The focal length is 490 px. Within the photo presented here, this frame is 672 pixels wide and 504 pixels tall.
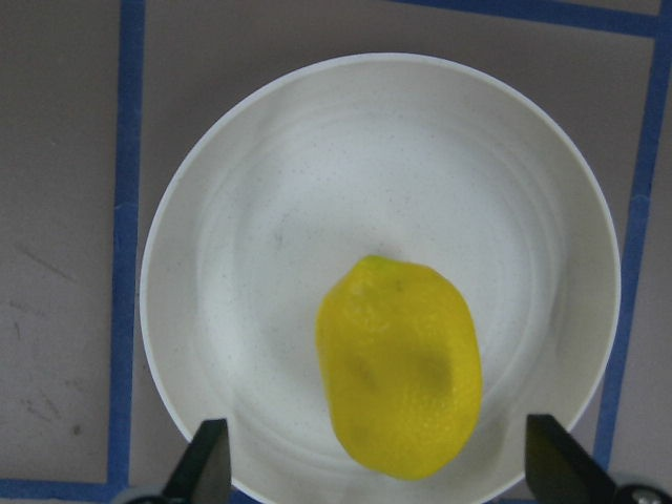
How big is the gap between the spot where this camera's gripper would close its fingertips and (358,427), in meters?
0.009

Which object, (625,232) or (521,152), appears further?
(625,232)

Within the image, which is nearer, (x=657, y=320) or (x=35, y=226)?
(x=35, y=226)

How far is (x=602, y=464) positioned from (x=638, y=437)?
0.023 m

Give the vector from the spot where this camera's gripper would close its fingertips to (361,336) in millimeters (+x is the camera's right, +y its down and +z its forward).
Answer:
(-4, -29, 3)

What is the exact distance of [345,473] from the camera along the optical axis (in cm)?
22.4

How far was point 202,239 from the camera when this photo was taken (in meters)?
0.205

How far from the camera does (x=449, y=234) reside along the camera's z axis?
0.220m

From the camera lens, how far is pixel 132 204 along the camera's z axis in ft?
0.690

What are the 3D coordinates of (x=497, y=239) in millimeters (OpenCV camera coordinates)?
(72, -5, 221)

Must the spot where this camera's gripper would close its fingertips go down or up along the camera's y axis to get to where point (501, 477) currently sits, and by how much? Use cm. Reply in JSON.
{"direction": "down", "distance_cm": 4.2}

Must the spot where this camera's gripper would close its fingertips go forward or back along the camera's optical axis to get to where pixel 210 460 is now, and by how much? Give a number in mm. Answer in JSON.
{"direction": "back", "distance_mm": 35}

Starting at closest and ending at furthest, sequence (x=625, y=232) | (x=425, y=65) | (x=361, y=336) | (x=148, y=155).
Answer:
1. (x=361, y=336)
2. (x=425, y=65)
3. (x=148, y=155)
4. (x=625, y=232)

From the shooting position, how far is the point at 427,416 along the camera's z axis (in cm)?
16.2

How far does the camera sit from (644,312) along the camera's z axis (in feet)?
0.774

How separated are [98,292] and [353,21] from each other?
0.528ft

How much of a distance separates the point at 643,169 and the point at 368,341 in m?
0.161

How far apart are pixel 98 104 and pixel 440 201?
151mm

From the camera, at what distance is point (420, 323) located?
6.41 inches

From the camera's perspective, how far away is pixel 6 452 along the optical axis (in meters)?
0.221

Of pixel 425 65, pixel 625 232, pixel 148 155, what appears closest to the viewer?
pixel 425 65

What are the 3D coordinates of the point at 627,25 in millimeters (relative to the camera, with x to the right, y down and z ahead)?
(128, -101, 215)

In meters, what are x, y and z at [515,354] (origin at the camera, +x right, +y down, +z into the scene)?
(0.083, 0.048, 0.229)

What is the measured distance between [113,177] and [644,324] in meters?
0.255

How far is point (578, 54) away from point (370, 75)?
0.325ft

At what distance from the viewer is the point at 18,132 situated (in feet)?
0.664

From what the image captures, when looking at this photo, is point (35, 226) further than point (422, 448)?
Yes
